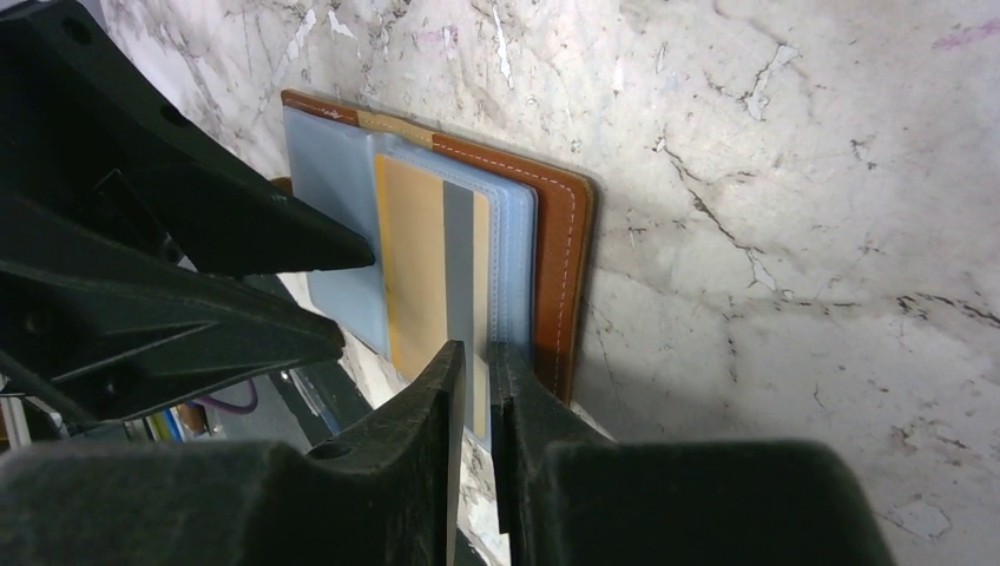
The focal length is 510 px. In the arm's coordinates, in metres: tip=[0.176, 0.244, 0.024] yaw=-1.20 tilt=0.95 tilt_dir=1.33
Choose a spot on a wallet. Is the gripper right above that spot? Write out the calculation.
Wallet: at (564, 189)
Going straight down, the gripper lands at: (514, 334)
Error right in the picture: about 0.023 m
Error up in the picture: about 0.050 m
Picture right, in the arm's axes = (cos(yaw), sin(yaw)) = (cos(-1.20), sin(-1.20)) = (0.362, -0.932)
Picture up, in the arm's axes = (-sin(yaw), cos(yaw)) = (0.932, 0.362)
Move = error right * picture right + error up * picture up = 0.023 * (0.362, -0.932) + 0.050 * (0.932, 0.362) = (0.055, -0.003) m
Target = tip + move = (0.176, 0.244) + (0.055, -0.003) = (0.231, 0.241) m
Length of the move = sqrt(0.055^2 + (-0.003)^2) = 0.055 m
Lined up (within 0.02 m)? 0.055 >= 0.02, so no
